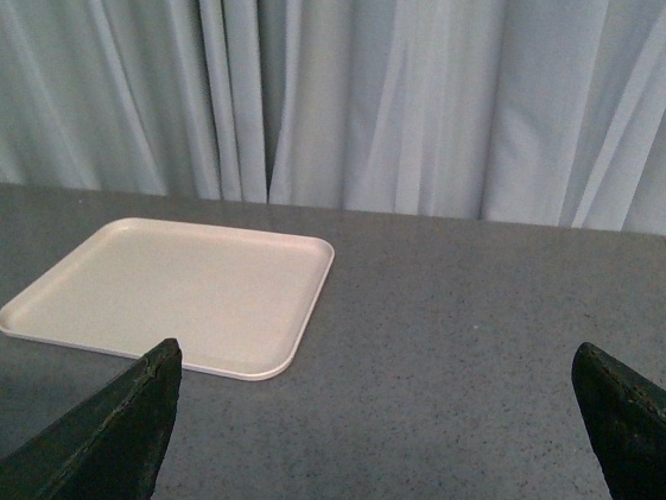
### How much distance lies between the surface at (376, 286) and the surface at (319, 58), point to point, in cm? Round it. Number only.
28

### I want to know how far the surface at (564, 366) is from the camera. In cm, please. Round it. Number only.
41

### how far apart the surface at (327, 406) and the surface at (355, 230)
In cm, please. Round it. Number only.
29

